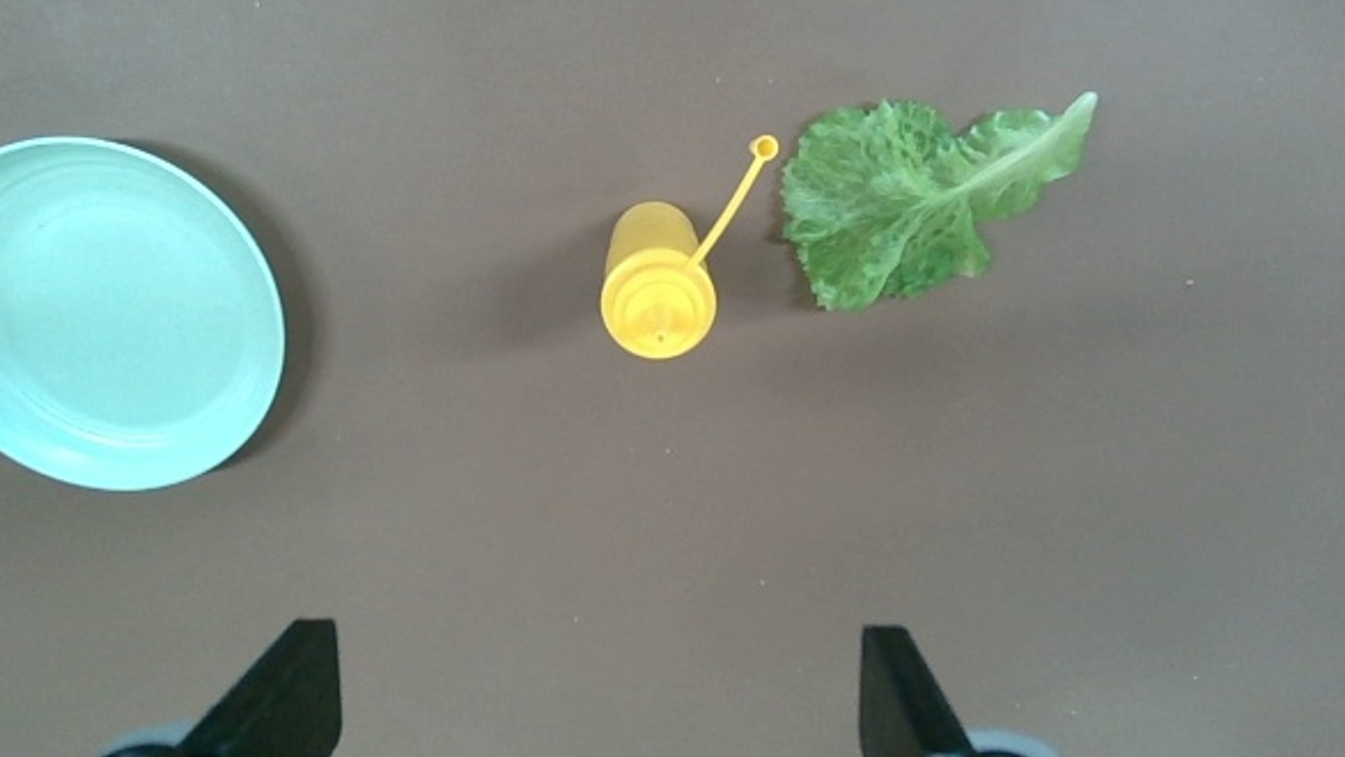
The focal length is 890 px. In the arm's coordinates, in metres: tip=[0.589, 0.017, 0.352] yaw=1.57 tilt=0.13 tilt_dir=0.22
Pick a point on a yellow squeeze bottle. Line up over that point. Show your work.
Yellow squeeze bottle: at (657, 297)
Where the gripper would land: (620, 346)
Offset right in the image ≈ 0.016 m
Offset up in the image ≈ 0.021 m
Image right, in the arm's axes = (cos(yaw), sin(yaw)) = (cos(1.57), sin(1.57)) = (0.001, 1.000)
Image up, in the arm's axes = (-sin(yaw), cos(yaw)) = (-1.000, 0.001)
Move = offset right · image right + offset up · image up = 0.016 · (0.001, 1.000) + 0.021 · (-1.000, 0.001) = (-0.021, 0.016) m
Target = tip + move = (0.589, 0.017) + (-0.021, 0.016) = (0.568, 0.033) m
Distance to move = √((-0.021)² + 0.016²) = 0.026 m
Lined up before the move (within 0.02 m)? 0.026 ≥ 0.02, so no
